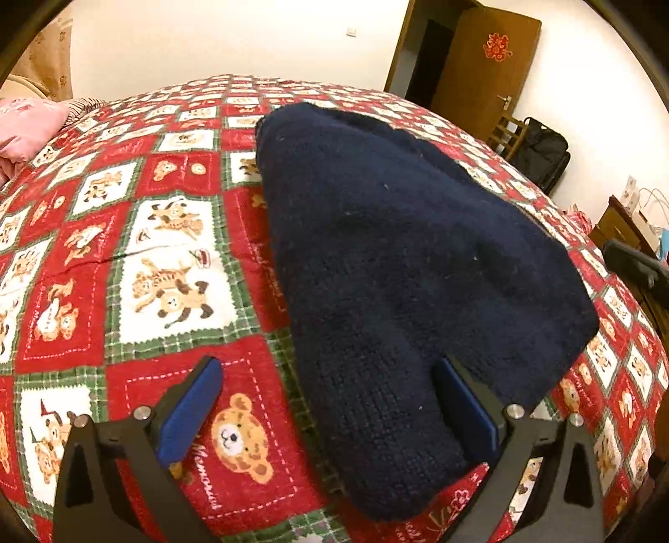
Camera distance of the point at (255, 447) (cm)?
About 9.3 centimetres from the camera.

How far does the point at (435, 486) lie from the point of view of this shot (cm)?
The depth is 6.1 centimetres.

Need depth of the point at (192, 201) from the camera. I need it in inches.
It's 7.7 inches away.

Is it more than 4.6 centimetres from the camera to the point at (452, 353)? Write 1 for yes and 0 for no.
1

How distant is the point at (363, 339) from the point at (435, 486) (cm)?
My estimate is 6.4 centimetres.

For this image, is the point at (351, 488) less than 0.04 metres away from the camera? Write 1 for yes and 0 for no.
0

